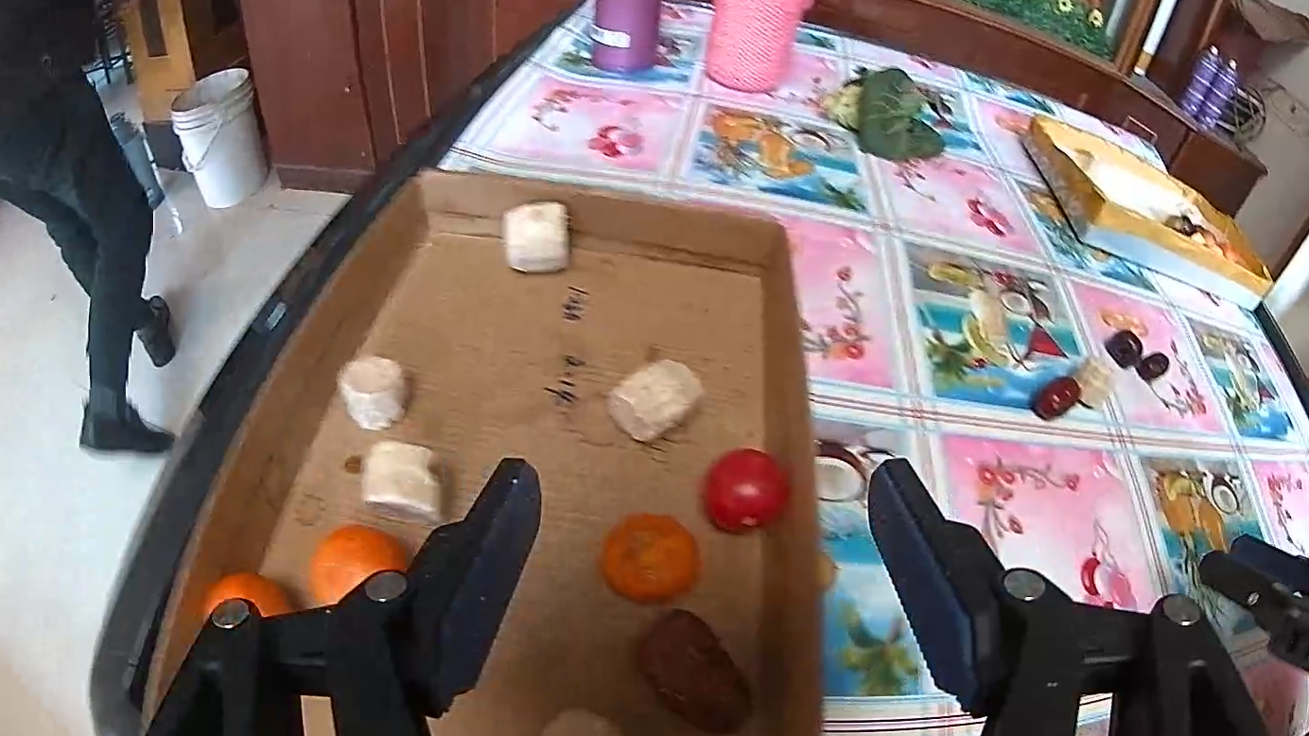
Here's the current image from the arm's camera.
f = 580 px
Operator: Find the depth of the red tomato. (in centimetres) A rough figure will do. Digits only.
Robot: 20
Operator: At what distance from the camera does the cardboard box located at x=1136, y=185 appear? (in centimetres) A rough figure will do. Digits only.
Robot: 53
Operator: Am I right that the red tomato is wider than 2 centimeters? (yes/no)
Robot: Yes
